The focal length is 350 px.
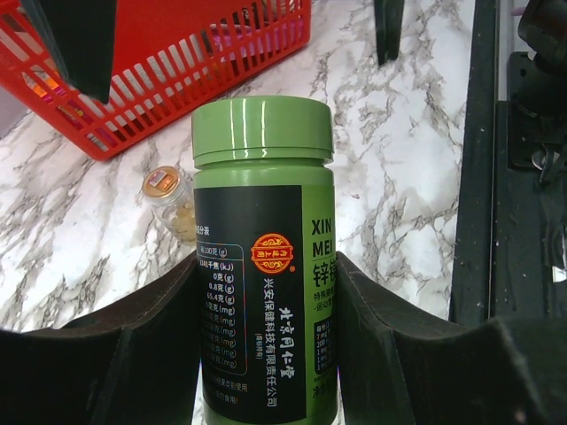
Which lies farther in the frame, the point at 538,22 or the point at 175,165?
the point at 175,165

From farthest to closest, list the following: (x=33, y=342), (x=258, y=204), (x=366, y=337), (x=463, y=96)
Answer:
(x=463, y=96)
(x=258, y=204)
(x=366, y=337)
(x=33, y=342)

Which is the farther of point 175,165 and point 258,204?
point 175,165

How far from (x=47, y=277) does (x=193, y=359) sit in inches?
15.32

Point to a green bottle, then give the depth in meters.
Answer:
[263,257], 0.101 meters

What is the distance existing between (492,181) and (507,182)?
15mm

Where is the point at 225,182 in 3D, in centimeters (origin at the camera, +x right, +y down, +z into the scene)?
(-1.8, -1.0, 10.2)

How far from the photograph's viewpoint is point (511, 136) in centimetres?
39.9

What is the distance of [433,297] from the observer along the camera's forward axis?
1.068ft

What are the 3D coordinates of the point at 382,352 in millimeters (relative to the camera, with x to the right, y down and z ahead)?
(19, 26, 67)

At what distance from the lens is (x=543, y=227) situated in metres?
0.343

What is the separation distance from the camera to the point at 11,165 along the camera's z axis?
0.532 m

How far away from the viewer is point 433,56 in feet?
1.643

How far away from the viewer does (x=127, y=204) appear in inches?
17.74

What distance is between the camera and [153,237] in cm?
41.5

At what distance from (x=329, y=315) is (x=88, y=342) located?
0.240 feet

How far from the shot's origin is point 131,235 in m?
0.423

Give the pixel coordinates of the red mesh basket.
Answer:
[204, 62]

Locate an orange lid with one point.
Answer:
(168,197)

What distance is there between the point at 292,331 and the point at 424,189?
1.080ft
